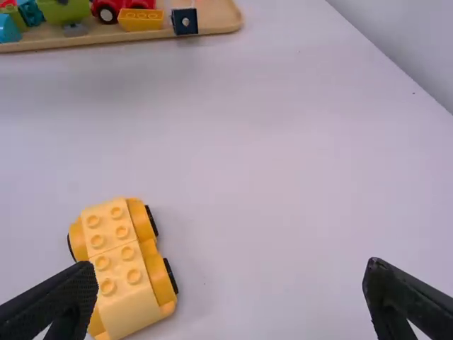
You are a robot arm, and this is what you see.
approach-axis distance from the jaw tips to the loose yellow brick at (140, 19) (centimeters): 38.2
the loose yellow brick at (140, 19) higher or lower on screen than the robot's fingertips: higher
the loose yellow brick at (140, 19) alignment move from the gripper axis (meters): left by 0.127, up by 0.099
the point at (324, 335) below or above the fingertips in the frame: below
